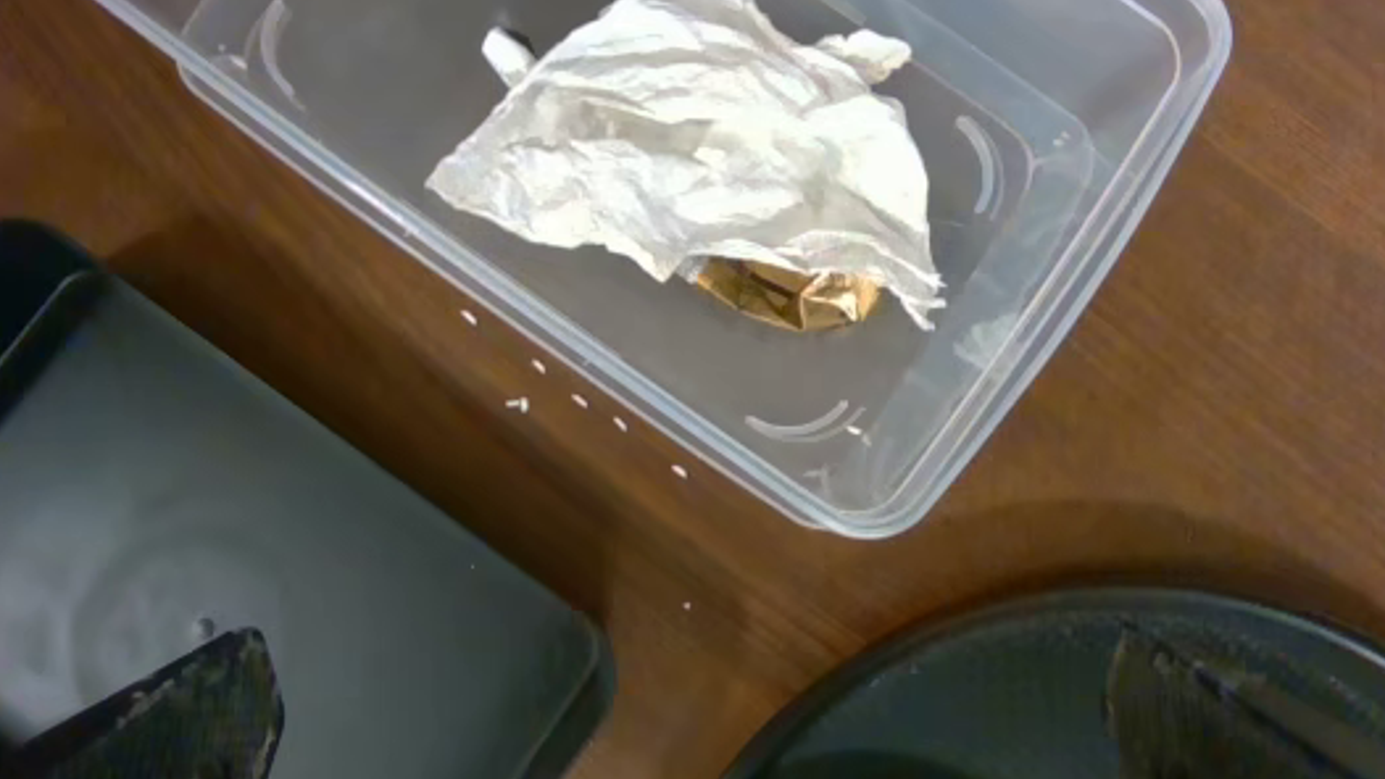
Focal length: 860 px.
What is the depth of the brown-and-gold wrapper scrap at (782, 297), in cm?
30.1
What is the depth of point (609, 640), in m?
0.32
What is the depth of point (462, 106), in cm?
34.0
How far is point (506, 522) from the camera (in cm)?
32.1
